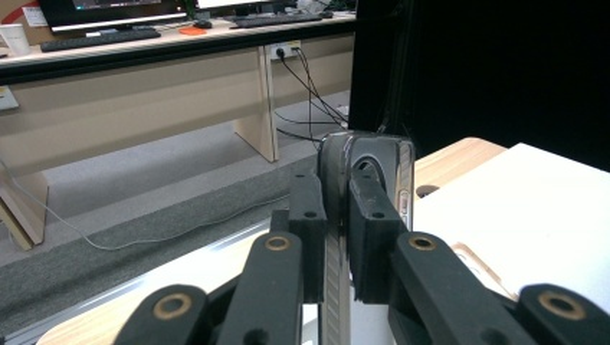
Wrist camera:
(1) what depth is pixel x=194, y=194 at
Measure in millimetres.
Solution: About 1631 mm
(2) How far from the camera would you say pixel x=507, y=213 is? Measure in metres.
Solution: About 0.438 m
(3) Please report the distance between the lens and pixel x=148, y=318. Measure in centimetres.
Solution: About 5.3 cm
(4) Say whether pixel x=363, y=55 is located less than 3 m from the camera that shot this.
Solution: Yes
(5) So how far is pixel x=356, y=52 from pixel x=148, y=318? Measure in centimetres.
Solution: About 147.8 cm
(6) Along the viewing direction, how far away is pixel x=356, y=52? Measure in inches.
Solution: About 54.9 in
